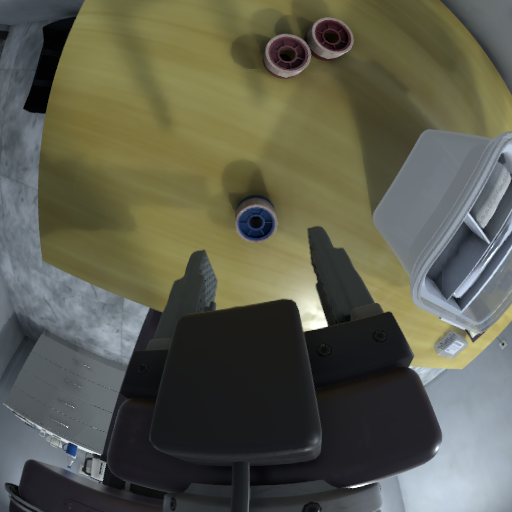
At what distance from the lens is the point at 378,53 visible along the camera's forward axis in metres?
0.135

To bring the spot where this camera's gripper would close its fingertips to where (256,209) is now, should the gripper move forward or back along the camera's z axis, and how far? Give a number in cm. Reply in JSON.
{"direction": "forward", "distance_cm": 4.0}

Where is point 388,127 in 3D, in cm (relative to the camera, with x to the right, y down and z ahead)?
(12.3, -11.9, 17.4)

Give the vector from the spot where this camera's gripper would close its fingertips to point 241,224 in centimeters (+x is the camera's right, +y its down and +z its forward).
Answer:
(-1.5, -2.7, 4.7)

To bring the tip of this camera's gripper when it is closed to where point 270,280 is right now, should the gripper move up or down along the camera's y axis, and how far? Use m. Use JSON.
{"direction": "down", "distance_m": 0.027}

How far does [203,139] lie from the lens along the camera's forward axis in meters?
0.181

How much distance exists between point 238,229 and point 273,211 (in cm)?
3.4

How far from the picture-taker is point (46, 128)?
15.2 centimetres

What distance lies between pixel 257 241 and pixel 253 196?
1.58 inches

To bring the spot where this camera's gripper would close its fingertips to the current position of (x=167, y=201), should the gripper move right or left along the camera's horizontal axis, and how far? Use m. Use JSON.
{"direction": "left", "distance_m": 0.086}

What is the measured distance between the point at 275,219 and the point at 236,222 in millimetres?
33

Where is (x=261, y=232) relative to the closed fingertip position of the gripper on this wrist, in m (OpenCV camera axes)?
(0.003, -0.021, 0.052)

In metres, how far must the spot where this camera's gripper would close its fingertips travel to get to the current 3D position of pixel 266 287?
0.118

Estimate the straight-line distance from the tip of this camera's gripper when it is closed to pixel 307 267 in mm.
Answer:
113

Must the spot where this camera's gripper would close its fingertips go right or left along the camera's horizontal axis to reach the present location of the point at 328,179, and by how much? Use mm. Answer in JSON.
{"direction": "right", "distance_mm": 64}

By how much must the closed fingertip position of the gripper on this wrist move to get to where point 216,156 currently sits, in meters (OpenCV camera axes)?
(-0.036, -0.085, 0.032)

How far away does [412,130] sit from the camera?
0.569 feet

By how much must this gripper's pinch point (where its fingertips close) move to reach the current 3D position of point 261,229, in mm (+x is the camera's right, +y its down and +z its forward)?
(2, -23, 50)

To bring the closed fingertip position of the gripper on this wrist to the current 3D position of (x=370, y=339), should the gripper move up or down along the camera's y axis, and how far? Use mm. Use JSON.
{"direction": "down", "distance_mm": 25}

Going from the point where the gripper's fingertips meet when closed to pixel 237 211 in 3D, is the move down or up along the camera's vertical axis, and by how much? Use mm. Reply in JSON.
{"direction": "up", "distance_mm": 38}
